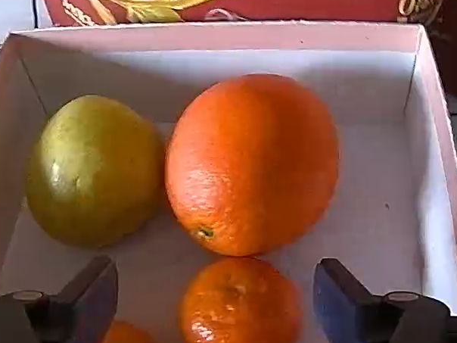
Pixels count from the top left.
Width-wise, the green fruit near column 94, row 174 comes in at 2.2 inches.
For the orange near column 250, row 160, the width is 2.6 inches.
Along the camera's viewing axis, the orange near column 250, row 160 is 7.9 inches out.
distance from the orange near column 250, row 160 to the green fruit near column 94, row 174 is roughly 2.5 inches
